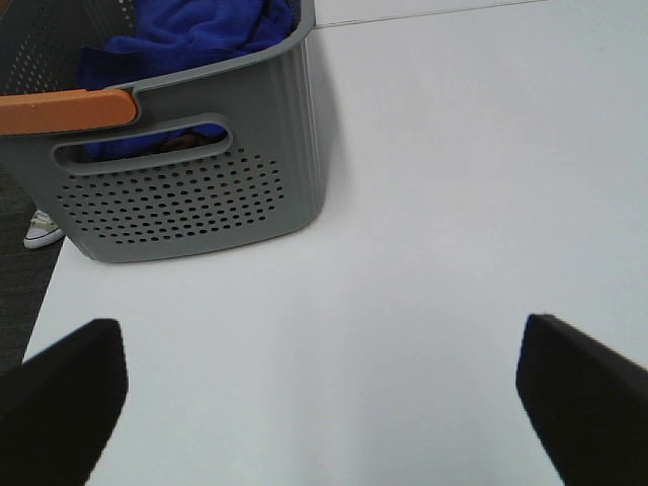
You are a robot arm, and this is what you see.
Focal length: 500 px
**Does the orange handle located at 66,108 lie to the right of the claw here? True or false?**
False

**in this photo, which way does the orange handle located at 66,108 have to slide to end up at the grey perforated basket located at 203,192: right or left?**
Right

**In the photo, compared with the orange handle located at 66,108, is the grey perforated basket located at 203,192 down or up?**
Down

